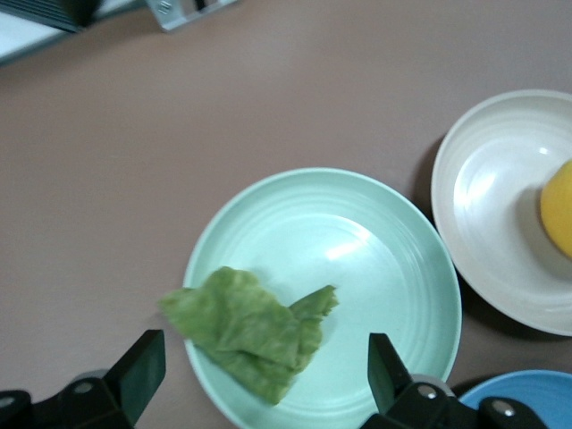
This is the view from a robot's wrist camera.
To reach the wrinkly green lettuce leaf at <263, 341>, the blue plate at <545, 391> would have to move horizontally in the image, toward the left.
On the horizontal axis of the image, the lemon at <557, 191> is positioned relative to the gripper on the right.
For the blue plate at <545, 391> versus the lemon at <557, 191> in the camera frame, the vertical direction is down.
